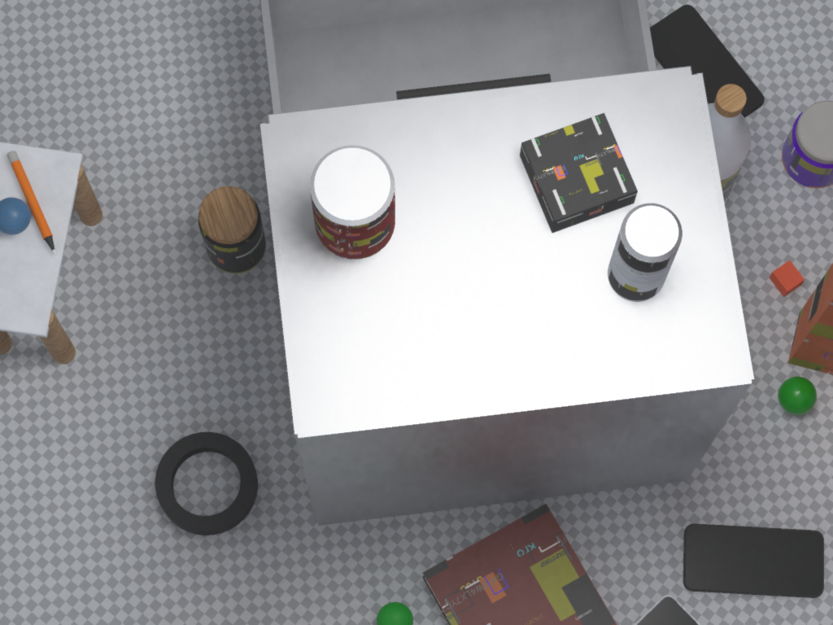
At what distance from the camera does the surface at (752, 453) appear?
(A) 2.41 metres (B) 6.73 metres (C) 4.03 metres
(A)
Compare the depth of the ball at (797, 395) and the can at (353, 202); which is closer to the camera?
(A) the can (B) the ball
(A)
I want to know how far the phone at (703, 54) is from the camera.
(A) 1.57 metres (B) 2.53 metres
(B)
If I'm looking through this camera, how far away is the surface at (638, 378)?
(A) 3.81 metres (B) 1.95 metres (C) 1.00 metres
(B)
